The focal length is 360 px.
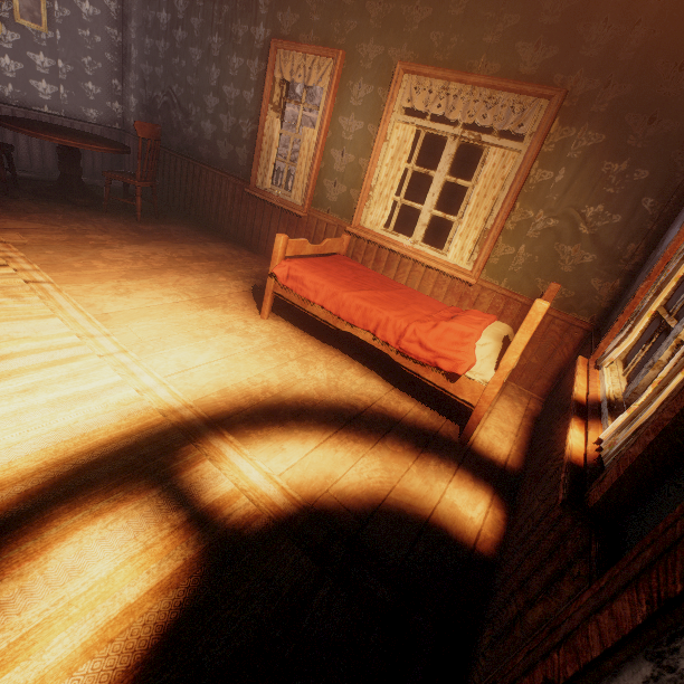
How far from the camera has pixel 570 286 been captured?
3.21m

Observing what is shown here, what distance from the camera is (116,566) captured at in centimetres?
129

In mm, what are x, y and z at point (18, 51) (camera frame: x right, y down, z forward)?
(-4472, -4003, 4954)

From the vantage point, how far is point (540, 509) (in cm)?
162

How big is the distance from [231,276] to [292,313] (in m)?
0.97

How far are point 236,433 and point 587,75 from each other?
12.2 ft

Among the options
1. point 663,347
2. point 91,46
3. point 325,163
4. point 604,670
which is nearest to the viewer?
point 604,670

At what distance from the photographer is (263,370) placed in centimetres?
268

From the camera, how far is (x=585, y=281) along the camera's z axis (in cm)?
314

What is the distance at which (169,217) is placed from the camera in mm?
5507

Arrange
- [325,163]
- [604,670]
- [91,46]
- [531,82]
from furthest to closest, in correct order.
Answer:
[91,46] > [325,163] > [531,82] > [604,670]

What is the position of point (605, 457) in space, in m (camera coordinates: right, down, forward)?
(0.85, 0.37, 1.16)

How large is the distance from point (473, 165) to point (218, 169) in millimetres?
4081

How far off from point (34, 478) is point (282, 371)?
1.55 meters

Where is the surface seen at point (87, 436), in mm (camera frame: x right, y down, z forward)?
(-1231, 458, 1718)

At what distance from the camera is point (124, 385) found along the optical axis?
6.83 ft

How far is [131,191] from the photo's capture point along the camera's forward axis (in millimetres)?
6226

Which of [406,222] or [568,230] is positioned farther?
[406,222]

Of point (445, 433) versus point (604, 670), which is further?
point (445, 433)

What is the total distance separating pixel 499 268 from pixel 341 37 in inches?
117

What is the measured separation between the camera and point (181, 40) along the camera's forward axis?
200 inches

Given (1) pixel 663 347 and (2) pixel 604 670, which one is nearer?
(2) pixel 604 670

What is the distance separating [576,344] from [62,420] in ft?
12.6
